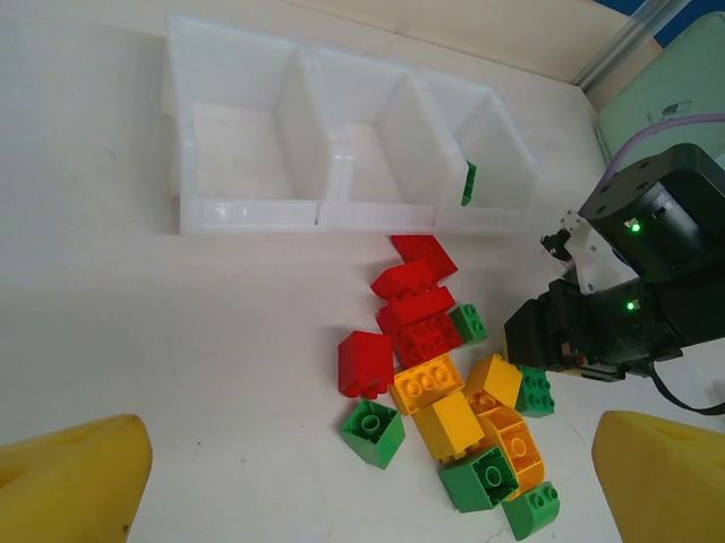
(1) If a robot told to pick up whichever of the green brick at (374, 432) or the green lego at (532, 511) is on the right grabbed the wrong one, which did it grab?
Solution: the green brick
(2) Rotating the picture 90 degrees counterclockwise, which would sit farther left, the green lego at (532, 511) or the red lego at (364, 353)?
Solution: the red lego
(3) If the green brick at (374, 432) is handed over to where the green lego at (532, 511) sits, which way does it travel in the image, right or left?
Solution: right
